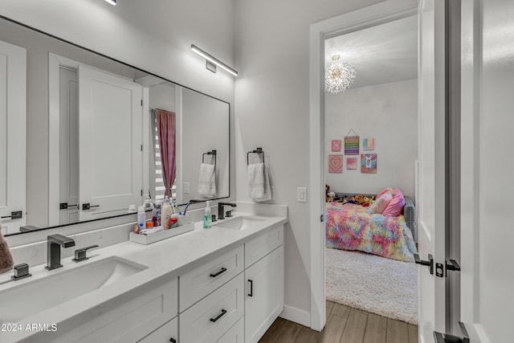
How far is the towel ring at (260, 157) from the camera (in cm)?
226.8
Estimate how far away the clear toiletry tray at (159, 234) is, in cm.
145.7
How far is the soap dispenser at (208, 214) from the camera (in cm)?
182.3
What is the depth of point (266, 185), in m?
2.182
